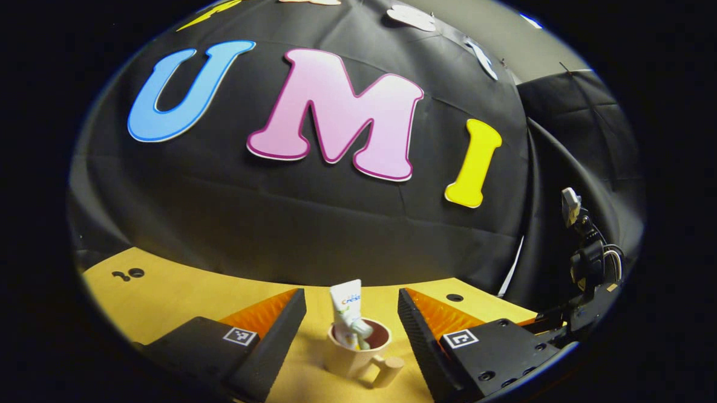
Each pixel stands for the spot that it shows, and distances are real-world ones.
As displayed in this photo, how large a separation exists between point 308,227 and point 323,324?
0.734ft

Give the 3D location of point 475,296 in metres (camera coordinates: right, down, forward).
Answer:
(0.332, 0.300, 0.410)

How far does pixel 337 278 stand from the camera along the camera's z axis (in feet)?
1.454

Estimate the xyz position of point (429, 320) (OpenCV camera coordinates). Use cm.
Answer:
(4.3, 7.9, 8.8)

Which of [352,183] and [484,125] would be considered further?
[484,125]

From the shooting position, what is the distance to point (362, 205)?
0.414 metres

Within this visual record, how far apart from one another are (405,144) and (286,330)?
43.6cm

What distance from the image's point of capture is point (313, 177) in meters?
0.370

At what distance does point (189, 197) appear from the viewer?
0.288 metres

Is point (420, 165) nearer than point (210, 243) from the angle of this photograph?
No

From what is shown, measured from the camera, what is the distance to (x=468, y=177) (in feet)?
1.657

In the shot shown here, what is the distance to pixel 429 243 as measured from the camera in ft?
1.631

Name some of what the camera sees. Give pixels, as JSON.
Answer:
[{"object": "desk", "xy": [168, 292]}, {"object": "toothpaste", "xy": [346, 307]}, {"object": "cup", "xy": [356, 354]}, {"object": "toothbrush", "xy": [360, 331]}]

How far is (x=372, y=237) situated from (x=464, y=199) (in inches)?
12.11

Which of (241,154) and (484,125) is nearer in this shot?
(241,154)

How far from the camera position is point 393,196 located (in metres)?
0.434

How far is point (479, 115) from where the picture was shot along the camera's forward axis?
1.622ft

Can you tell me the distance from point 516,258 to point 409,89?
35.10 inches
